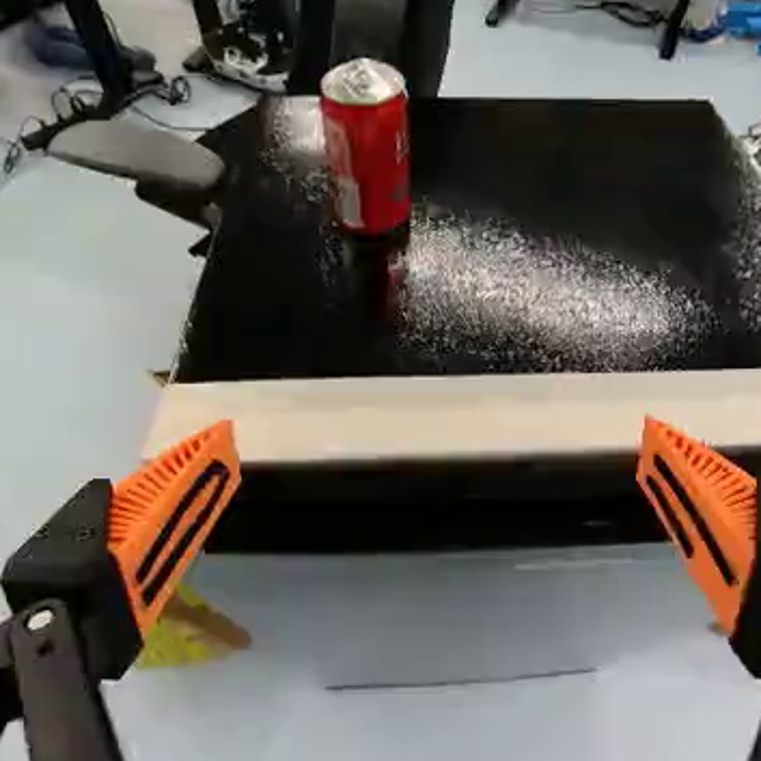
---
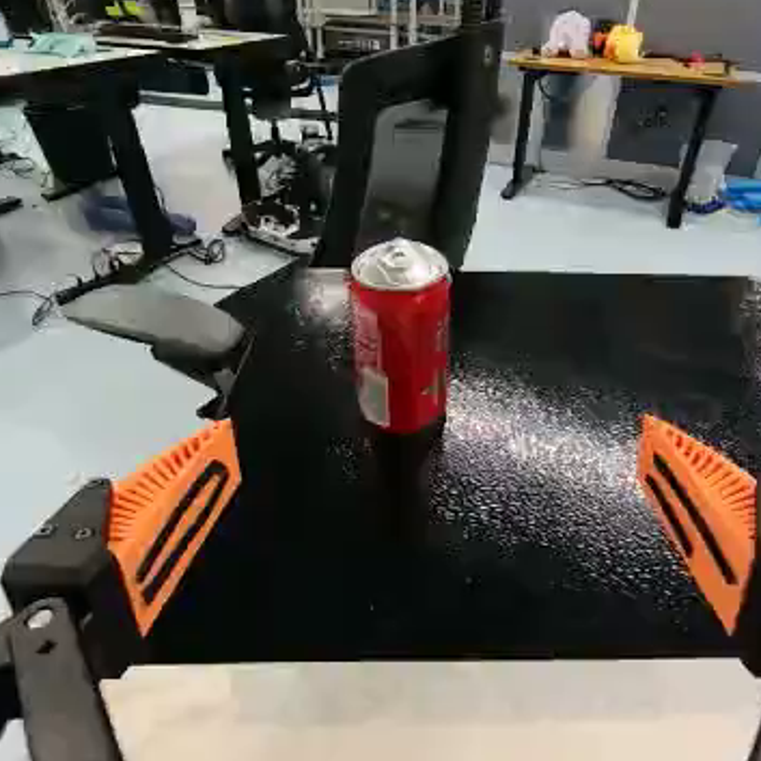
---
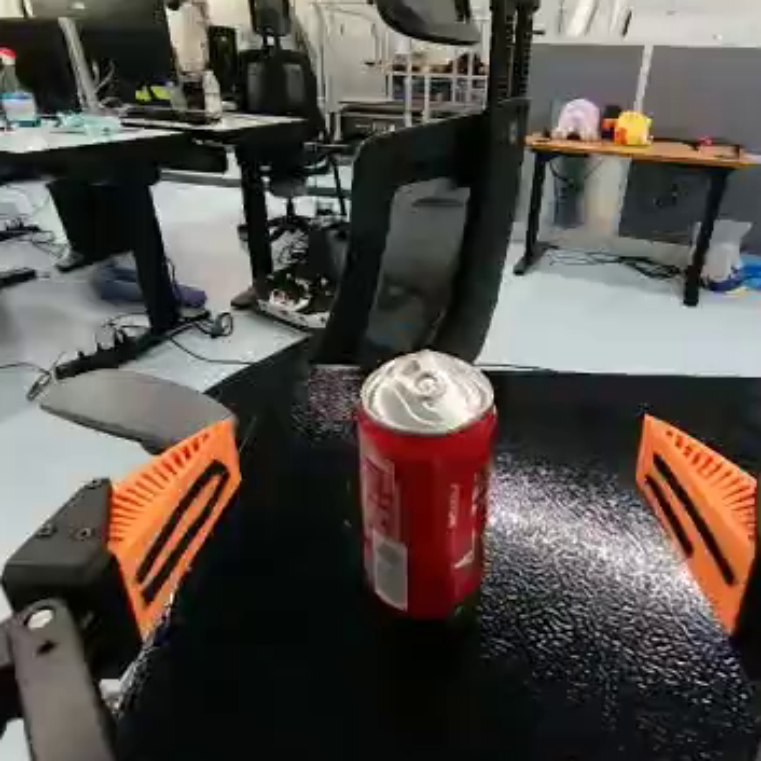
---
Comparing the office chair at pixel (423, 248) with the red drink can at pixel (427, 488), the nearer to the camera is the red drink can.
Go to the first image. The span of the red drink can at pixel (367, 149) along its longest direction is 11.5 centimetres.
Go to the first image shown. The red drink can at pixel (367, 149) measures 5.5 centimetres across.
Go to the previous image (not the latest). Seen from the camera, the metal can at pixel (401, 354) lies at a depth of 28.0 centimetres.
